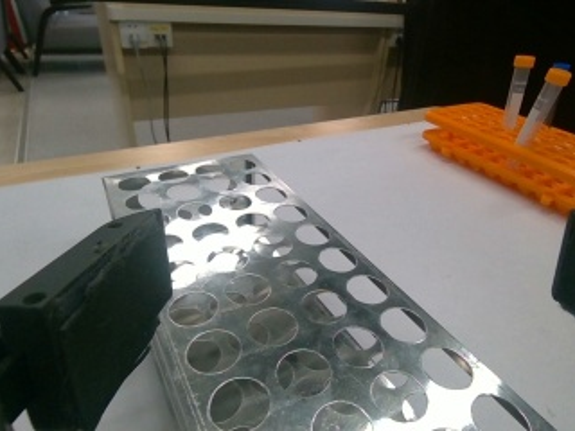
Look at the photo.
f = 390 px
Now find how far the metal rack near 299,304 is from the orange-capped tube near 518,88. (in centimeters) Answer: 42.1cm
Give an estimate of the distance between the orange rack near 559,157 and the spot at pixel 410,24. (in centimeters) Answer: 128.2cm
What's the as-the-crow-flies distance from the spot at pixel 69,22 to the spot at pixel 132,52 (centimeters)? Answer: 256.4cm
What distance is the spot at pixel 380,282 from the camera at (centimeters)? Answer: 17.7cm
What's the depth of the orange-capped tube near 518,88 in this frame (centimeters)? Answer: 43.3cm
Which has more distance from the camera: the orange rack near 559,157 or the metal rack near 299,304? Answer: the orange rack
How much extra distance from the camera does the spot at pixel 17,133 have compared with the spot at pixel 309,349 (centimeters)? Answer: 212.0cm
